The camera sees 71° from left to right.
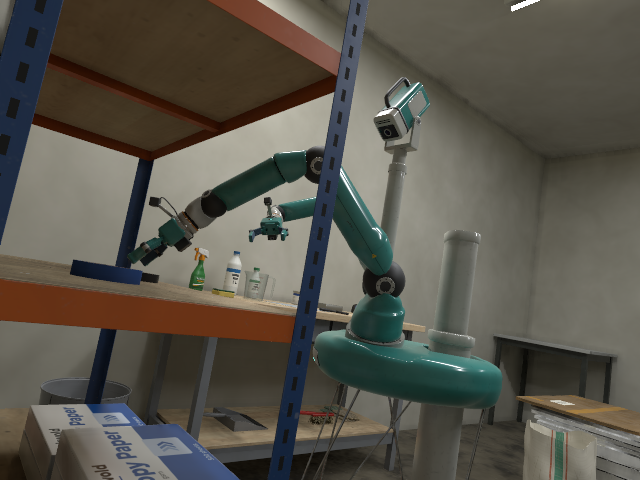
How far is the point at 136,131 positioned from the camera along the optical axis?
51.49 inches

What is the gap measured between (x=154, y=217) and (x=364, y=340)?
167.9 cm

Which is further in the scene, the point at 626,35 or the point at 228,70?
the point at 626,35

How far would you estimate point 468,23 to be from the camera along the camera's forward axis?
10.179ft

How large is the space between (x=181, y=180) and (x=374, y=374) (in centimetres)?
182.6

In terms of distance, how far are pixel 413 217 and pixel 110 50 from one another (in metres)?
3.181

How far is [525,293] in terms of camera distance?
5.024 meters

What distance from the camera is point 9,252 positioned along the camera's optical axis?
2.009 meters

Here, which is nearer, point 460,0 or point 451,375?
point 451,375

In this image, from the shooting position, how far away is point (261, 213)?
2837mm

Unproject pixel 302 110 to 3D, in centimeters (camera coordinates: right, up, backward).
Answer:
(-11.9, 87.8, -303.3)

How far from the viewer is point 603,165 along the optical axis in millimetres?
4781

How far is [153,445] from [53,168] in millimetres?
1792

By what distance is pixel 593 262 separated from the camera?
4660 millimetres

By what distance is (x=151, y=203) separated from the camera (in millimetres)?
1110

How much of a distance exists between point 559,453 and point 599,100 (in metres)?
3.053

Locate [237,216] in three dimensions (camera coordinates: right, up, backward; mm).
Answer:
(-504, 143, -2730)

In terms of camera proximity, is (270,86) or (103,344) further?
(103,344)

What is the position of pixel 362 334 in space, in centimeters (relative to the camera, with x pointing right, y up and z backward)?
(10.7, -23.9, -113.0)

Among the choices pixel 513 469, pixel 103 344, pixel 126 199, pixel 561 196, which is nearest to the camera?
pixel 103 344

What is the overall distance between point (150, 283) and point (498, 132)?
175.42 inches

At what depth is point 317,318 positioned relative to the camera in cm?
229.4

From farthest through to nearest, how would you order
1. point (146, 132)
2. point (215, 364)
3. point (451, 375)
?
point (215, 364)
point (146, 132)
point (451, 375)
